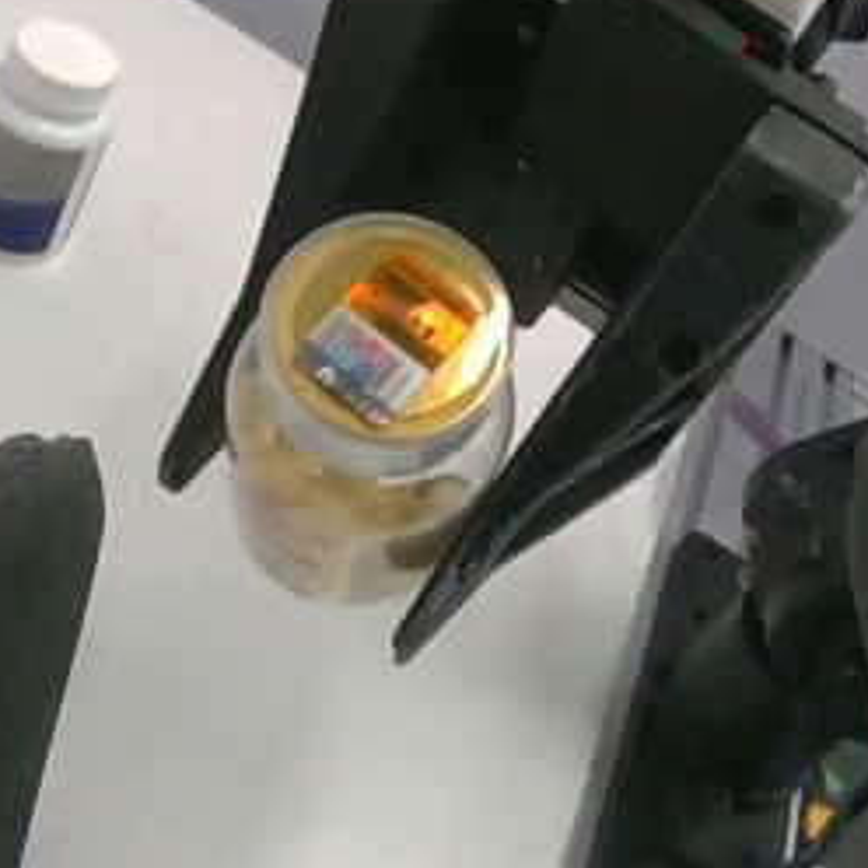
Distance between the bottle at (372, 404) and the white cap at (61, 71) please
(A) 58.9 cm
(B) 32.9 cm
(B) 32.9 cm
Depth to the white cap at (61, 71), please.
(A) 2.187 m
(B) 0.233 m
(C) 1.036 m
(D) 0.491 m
(D) 0.491 m
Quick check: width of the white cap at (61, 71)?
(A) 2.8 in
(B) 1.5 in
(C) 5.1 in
(B) 1.5 in
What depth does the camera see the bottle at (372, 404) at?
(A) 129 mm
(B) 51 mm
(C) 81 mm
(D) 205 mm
(D) 205 mm
